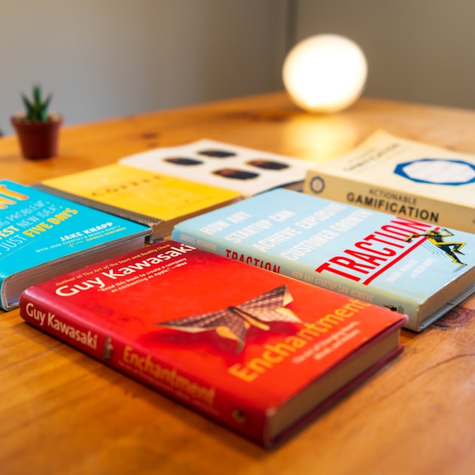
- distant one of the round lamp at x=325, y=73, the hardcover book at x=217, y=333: the round lamp
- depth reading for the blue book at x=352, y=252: 854 millimeters
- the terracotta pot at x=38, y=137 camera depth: 1230 millimeters
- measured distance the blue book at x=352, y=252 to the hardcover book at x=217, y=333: 177 millimeters
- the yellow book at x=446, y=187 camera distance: 1008 millimeters
